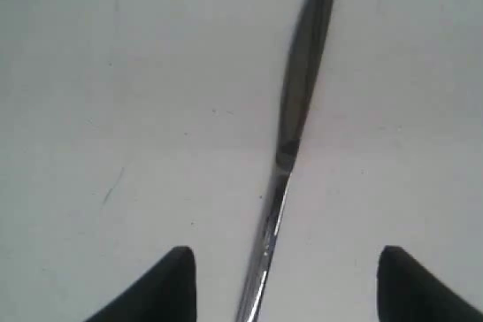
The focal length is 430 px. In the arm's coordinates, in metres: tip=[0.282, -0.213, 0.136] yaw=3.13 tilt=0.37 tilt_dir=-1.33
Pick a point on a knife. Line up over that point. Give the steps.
Knife: at (305, 53)
Spot straight below the gripper: (305, 221)
Gap right in the image ~ 0.000 m
Gap up in the image ~ 0.089 m
Image right, in the arm's axes = (cos(yaw), sin(yaw)) = (cos(3.13), sin(3.13)) = (-1.000, 0.012)
Image up, in the arm's axes = (-sin(yaw), cos(yaw)) = (-0.012, -1.000)
Move = gap right * image right + gap up * image up = 0.000 * (-1.000, 0.012) + 0.089 * (-0.012, -1.000) = (-0.001, -0.089) m
Target = tip + move = (0.282, -0.213) + (-0.001, -0.089) = (0.281, -0.302) m
Length of the move = sqrt((-0.001)**2 + (-0.089)**2) = 0.089 m
Lined up already (within 0.02 m)? 0.089 >= 0.02, so no
